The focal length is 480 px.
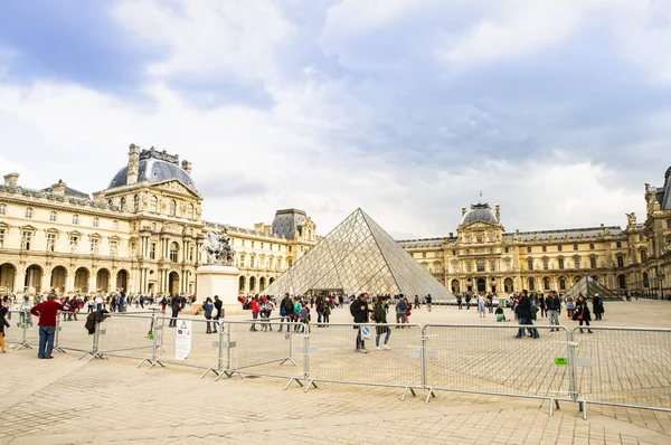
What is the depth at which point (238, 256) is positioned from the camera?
68.6 meters

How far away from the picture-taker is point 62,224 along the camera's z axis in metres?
45.9

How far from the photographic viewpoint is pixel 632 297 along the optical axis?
2293 inches

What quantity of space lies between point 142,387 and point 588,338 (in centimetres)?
600

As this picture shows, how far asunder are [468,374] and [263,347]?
3286 mm

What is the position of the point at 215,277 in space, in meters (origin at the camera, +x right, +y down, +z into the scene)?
(-5.62, 2.59, 22.41)

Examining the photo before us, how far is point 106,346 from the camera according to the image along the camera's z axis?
9641mm

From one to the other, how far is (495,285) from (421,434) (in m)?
77.8

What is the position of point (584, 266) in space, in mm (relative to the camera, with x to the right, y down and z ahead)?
(38690, 6869, 74562)

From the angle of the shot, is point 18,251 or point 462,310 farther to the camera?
point 18,251

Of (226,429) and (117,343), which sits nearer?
(226,429)

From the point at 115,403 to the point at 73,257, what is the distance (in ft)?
149

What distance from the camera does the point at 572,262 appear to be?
7525 centimetres

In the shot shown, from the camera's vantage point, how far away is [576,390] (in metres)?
5.42

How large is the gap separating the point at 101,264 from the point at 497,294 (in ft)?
185

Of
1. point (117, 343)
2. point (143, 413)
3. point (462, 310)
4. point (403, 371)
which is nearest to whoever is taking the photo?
point (143, 413)

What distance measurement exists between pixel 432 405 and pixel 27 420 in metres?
4.47

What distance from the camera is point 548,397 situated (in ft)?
17.5

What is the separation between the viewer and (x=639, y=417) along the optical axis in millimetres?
5062

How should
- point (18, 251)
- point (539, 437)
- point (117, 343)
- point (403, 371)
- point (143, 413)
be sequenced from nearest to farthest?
point (539, 437) < point (143, 413) < point (403, 371) < point (117, 343) < point (18, 251)

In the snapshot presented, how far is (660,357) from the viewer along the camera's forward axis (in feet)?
17.2

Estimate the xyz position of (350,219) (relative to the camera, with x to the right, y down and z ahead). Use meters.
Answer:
(1.27, -0.24, 40.41)

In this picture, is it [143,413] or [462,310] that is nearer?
[143,413]
